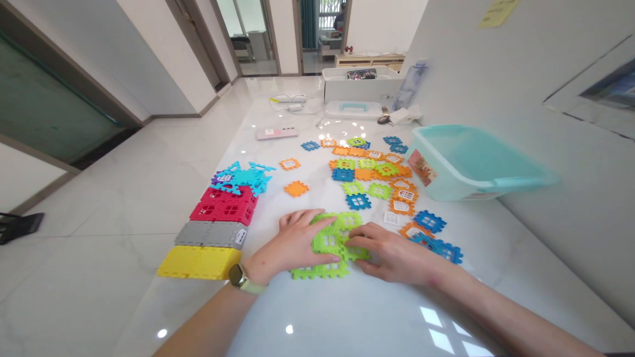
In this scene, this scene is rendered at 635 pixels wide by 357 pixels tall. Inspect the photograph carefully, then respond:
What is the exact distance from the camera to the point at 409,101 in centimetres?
66.9

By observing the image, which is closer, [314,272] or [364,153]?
[314,272]

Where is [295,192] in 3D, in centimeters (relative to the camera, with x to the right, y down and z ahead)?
(-5.5, 4.6, 42.3)

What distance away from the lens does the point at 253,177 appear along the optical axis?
38.9 centimetres

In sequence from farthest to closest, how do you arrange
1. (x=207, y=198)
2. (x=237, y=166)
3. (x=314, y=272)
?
(x=237, y=166), (x=207, y=198), (x=314, y=272)

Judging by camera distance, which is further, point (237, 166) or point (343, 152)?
point (343, 152)

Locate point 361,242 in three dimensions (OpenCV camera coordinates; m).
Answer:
(0.073, 0.137, 0.290)

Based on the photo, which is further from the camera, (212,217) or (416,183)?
(416,183)

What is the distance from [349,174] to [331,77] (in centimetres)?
75.6

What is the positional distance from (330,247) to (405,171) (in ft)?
1.047

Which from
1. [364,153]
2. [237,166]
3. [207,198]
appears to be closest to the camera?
[207,198]

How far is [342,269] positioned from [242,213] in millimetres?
223

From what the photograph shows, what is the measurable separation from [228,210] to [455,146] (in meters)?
0.585

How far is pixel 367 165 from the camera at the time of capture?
48.4cm

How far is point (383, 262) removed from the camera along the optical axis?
26.9cm

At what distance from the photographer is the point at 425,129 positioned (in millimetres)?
431

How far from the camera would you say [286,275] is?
0.302 m

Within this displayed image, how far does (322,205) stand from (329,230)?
0.075 m

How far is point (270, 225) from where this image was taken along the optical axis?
36.9 centimetres

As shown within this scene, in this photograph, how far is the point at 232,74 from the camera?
3.019 m

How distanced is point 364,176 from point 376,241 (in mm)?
233

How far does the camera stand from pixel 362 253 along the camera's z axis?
0.323 meters

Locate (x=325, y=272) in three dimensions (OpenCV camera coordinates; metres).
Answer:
(0.014, 0.211, 0.304)
